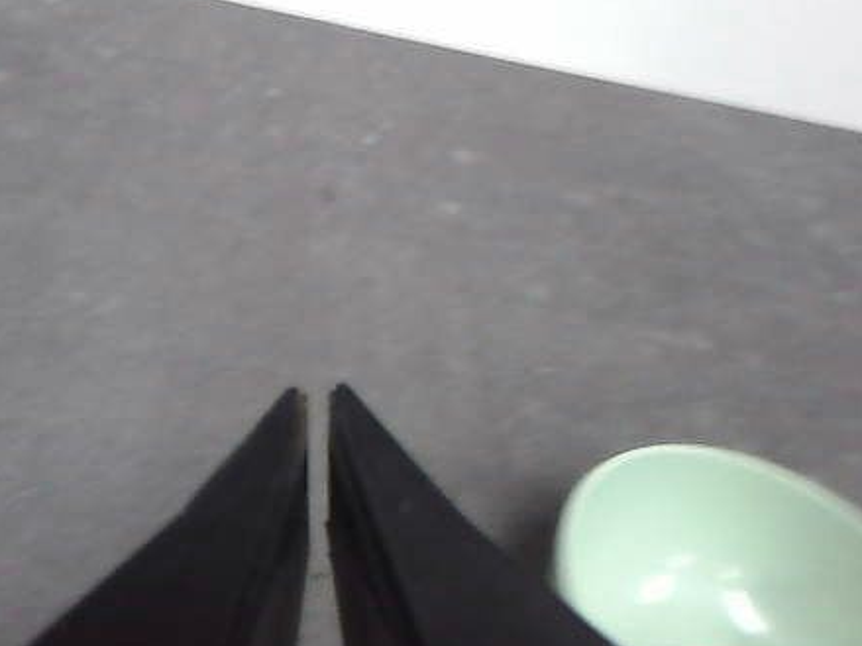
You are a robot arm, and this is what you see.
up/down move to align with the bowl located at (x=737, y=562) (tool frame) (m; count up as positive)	-0.163
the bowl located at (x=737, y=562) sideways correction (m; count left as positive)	-0.149
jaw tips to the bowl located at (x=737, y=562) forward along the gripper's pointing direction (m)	0.150
